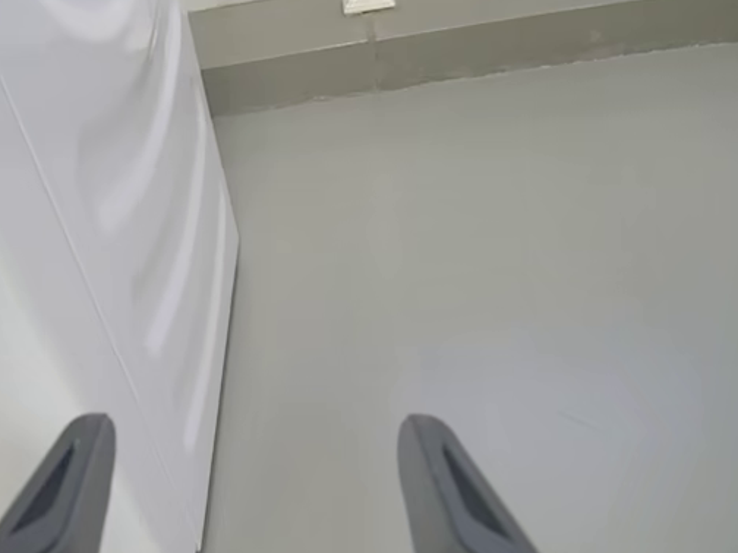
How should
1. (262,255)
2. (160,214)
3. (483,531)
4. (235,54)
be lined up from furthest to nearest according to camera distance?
1. (235,54)
2. (262,255)
3. (160,214)
4. (483,531)

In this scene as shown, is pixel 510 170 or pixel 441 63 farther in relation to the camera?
pixel 441 63

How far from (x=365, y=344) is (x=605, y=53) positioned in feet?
1.990

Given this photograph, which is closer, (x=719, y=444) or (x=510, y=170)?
(x=719, y=444)

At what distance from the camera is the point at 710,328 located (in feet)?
2.054

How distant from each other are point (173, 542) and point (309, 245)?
408mm

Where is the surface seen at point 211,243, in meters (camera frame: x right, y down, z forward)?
(-0.136, -0.029, 0.616)

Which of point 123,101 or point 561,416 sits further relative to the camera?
point 561,416

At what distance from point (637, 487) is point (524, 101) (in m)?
0.591

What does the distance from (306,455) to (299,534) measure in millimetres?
69

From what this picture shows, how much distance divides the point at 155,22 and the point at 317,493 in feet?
1.180

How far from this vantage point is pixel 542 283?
0.691 m

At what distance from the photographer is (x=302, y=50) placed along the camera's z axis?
0.987m

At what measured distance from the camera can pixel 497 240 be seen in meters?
0.751

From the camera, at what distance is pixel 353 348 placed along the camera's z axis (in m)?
0.641

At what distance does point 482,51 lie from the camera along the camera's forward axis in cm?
101.3

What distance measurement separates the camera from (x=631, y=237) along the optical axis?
733mm

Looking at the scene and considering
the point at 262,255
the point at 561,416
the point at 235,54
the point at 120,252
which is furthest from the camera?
the point at 235,54

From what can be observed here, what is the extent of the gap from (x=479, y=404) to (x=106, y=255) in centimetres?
33.1

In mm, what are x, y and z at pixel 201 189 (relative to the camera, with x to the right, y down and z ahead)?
(-140, -74, 598)

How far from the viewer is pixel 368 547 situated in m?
0.482

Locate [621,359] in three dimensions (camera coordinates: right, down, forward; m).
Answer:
(0.194, 0.066, 0.607)

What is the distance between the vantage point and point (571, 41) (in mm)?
1020
